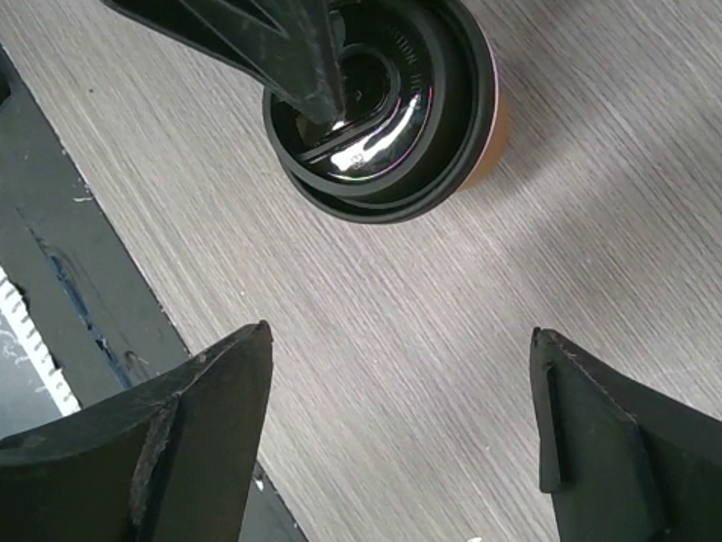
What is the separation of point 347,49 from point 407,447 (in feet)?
0.714

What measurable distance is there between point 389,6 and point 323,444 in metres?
0.248

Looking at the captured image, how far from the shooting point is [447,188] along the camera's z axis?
0.201 m

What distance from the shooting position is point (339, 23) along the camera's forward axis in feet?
0.652

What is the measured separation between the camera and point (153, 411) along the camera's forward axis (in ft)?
0.299

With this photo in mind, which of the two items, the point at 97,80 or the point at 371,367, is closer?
the point at 371,367

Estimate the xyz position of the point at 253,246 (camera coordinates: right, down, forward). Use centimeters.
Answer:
(-6.3, -1.5, 35.8)

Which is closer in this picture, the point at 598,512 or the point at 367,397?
the point at 598,512

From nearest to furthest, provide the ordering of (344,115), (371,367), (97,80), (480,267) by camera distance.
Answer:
1. (344,115)
2. (480,267)
3. (371,367)
4. (97,80)

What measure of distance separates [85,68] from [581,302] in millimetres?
344

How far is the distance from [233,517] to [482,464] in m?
0.215

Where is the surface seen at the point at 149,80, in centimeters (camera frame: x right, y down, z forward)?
(-13.1, -11.8, 37.8)

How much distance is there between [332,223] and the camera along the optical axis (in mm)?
334

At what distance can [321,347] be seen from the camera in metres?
0.345

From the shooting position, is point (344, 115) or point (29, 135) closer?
point (344, 115)

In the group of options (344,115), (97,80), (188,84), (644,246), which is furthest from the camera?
(97,80)

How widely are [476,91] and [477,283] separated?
0.126m

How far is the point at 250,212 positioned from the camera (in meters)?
0.356

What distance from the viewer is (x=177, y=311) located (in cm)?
38.8

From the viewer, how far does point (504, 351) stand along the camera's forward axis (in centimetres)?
29.9

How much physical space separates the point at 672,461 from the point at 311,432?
304 mm

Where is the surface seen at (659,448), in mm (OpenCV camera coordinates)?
(38, 23, 72)

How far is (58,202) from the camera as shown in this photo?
42.1cm
